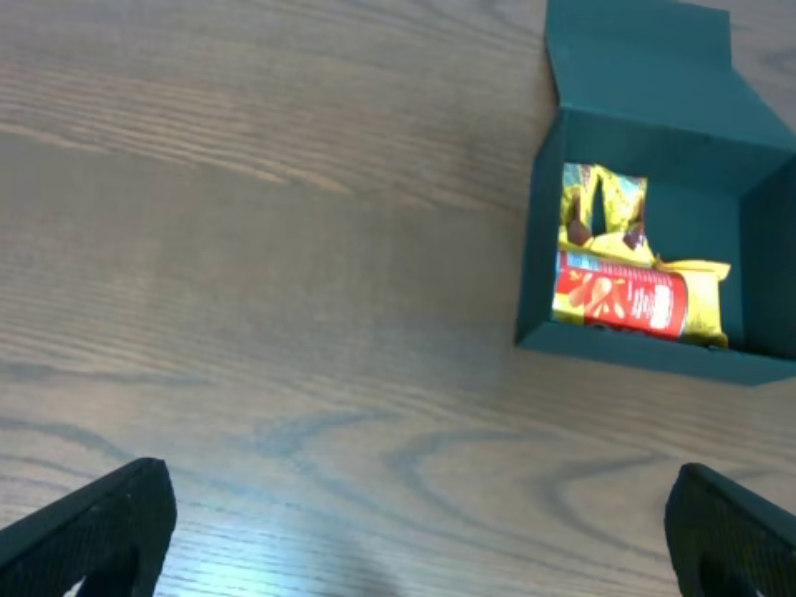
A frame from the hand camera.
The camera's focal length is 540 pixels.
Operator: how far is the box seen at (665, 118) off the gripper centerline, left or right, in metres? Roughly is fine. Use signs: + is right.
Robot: +0.20
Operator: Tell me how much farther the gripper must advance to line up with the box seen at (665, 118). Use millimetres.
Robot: 376
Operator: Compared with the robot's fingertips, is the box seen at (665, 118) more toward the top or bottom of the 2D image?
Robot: top
